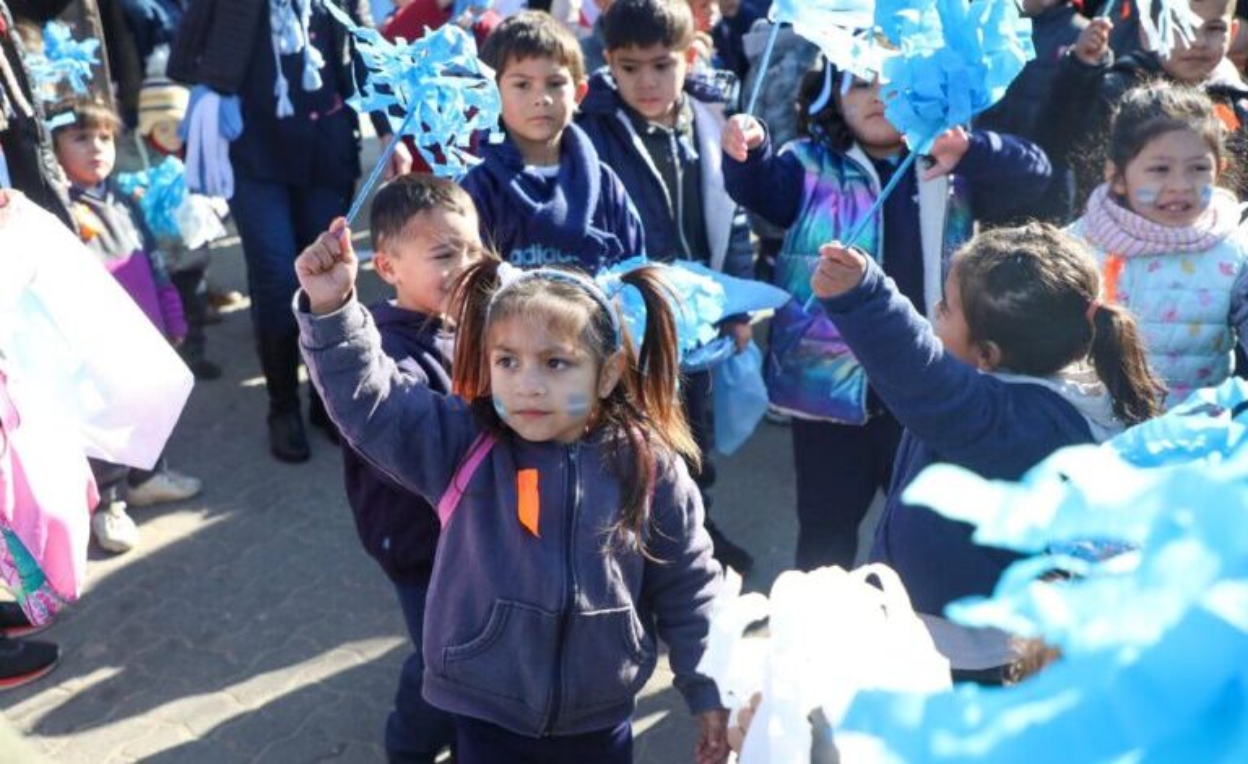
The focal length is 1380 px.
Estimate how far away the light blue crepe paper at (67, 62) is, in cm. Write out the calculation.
Opposite edges: (56, 21), (56, 103)
Real size: about 26.4 cm
Size in the image = 103 - 21 = 82 px
Depth = focal length * real size / size in the image = 1380 * 26.4 / 82 = 444.3 cm
